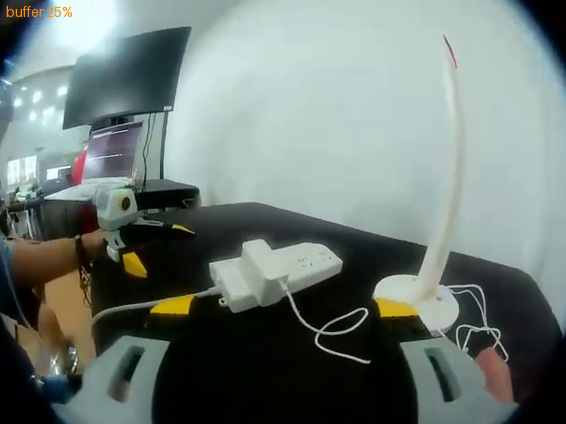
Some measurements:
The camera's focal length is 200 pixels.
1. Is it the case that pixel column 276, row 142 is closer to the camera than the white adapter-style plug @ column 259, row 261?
no
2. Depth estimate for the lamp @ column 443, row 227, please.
about 0.187 metres
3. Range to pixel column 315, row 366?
about 0.140 metres
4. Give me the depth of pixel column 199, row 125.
about 1.317 metres
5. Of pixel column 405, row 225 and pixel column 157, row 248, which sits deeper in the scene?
pixel column 405, row 225
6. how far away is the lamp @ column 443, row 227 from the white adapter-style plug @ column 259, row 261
about 0.228 metres
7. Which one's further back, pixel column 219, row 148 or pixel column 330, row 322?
pixel column 219, row 148
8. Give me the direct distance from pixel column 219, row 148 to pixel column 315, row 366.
about 1.196 metres
